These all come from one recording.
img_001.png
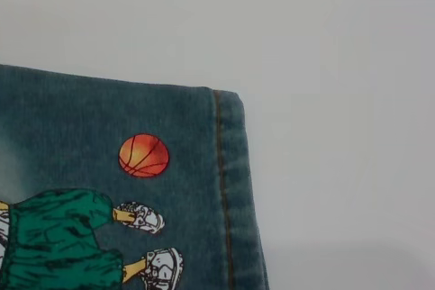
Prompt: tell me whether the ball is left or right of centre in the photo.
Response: left

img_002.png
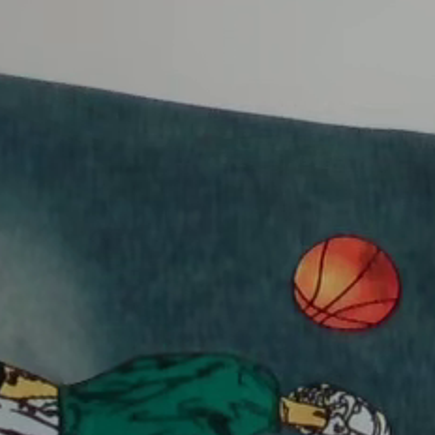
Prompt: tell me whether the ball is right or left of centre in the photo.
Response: right

